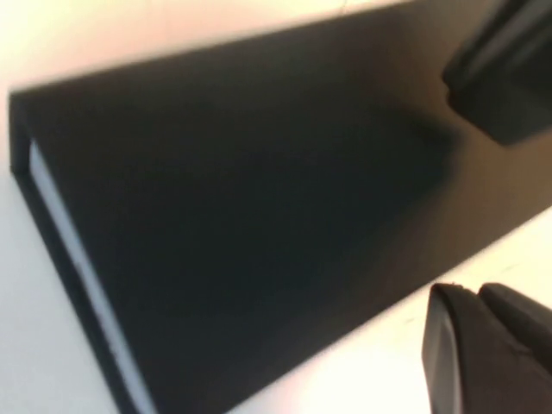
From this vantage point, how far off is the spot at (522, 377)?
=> 0.076m
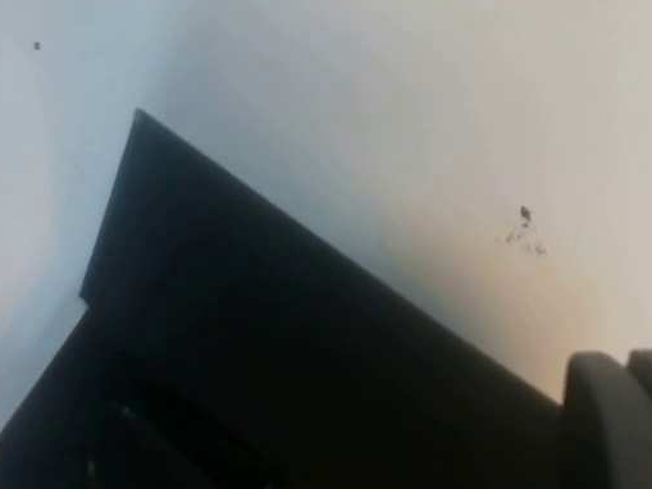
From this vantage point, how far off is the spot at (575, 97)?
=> 0.252m
